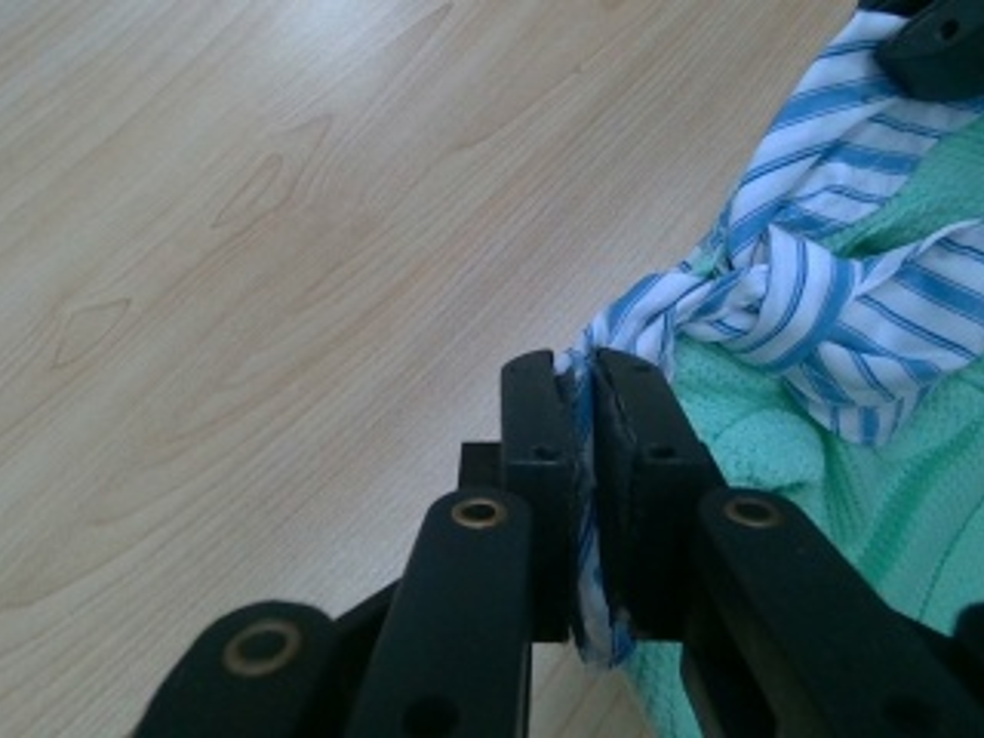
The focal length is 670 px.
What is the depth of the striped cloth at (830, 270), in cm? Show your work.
Actual size ≈ 4.2 cm
Edges: (736, 189), (948, 372)
Apparent size = √((948 − 736)² + (372 − 189)²) = 280 px
Distance = focal length × actual size ÷ apparent size = 670 × 4.2 ÷ 280 = 10.1 cm
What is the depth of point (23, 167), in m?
0.244
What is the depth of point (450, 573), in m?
0.062
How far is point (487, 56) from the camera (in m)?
0.256
